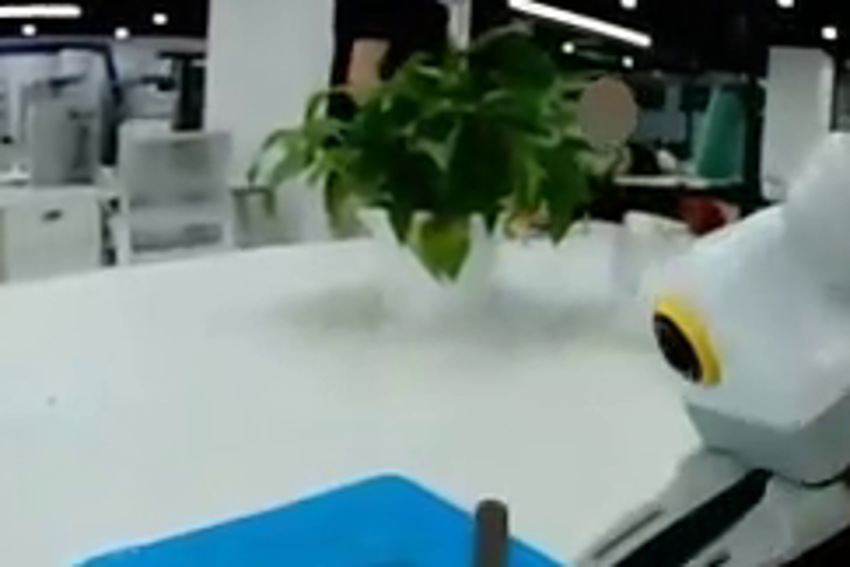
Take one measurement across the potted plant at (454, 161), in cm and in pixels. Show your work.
True span ≈ 30.3 cm
Endpoints: (325, 209), (577, 116)
Span in the image = √((577 − 325)² + (209 − 116)²) = 269 px
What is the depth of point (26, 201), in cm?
233.7
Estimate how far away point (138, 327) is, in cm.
78.5
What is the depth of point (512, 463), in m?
0.497
